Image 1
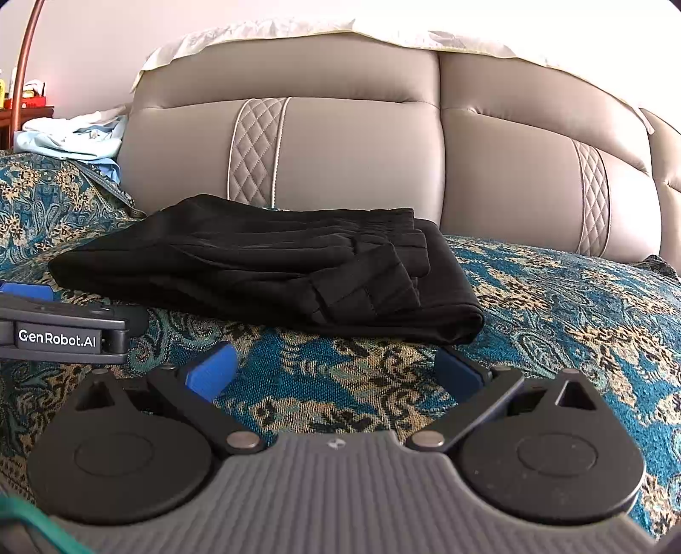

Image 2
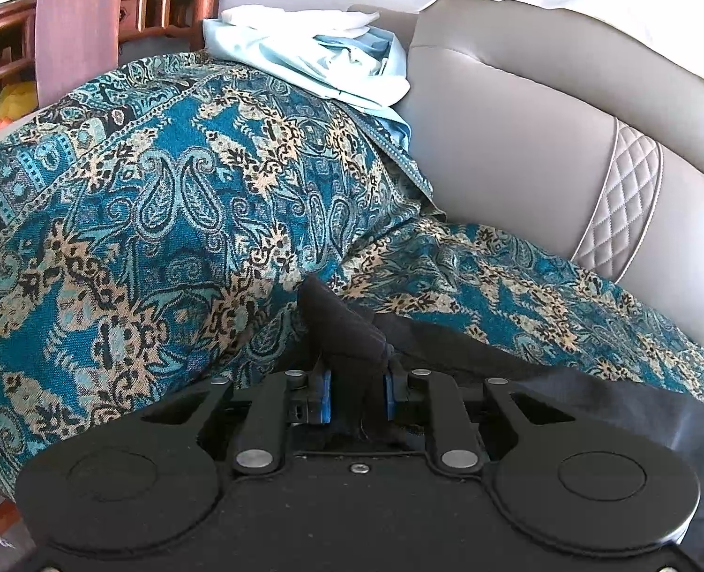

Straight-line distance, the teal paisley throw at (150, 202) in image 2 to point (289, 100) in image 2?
21.0 cm.
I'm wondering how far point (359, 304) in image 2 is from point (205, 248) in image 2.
14.0 cm.
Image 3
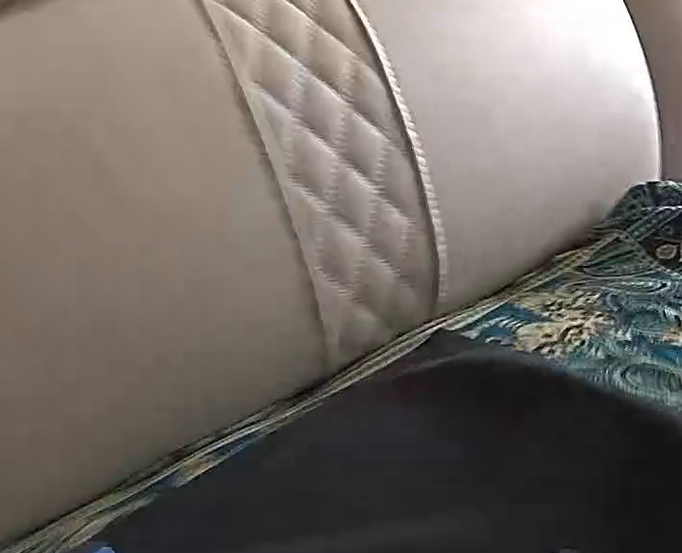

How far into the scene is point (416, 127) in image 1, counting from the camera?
50.1 cm.
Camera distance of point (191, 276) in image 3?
34.1 cm.
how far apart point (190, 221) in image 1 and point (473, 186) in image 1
44.4 cm.
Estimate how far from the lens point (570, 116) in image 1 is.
47.5 cm.
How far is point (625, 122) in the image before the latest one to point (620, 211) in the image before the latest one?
13.9 cm.
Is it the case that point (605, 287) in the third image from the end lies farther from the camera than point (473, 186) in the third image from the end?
No.
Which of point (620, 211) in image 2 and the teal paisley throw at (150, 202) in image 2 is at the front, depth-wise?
The teal paisley throw at (150, 202) in image 2.
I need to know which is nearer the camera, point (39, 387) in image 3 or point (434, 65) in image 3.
Point (39, 387) in image 3.
